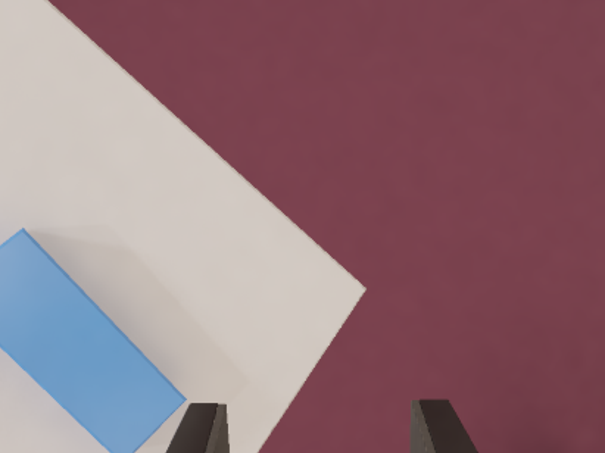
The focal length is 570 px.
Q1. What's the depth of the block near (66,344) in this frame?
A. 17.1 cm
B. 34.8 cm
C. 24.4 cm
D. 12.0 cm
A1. C. 24.4 cm

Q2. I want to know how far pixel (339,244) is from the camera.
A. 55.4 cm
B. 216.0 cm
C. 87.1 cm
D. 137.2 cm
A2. D. 137.2 cm

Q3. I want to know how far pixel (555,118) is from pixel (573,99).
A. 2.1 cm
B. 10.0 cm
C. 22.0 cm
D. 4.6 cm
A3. B. 10.0 cm

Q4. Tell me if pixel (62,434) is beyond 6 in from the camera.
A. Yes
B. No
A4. A. Yes

